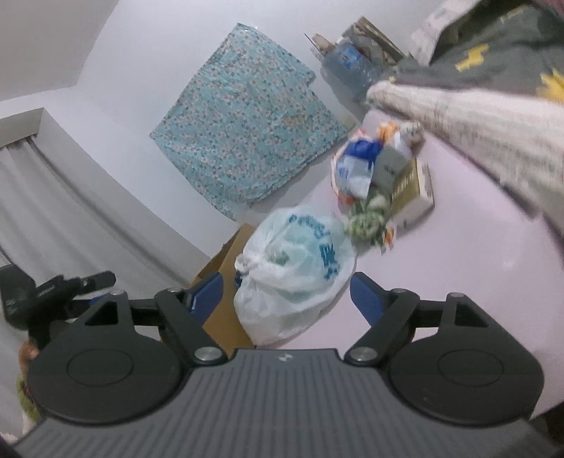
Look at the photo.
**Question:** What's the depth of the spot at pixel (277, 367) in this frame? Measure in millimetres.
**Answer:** 53mm

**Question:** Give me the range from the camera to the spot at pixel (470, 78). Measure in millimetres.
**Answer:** 273mm

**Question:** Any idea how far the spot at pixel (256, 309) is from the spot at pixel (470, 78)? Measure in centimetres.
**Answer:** 46.5cm

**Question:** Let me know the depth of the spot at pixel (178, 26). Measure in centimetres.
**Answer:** 161.1cm

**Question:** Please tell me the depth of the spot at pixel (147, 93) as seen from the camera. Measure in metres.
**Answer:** 1.875m

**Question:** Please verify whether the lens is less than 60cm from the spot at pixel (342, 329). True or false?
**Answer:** true

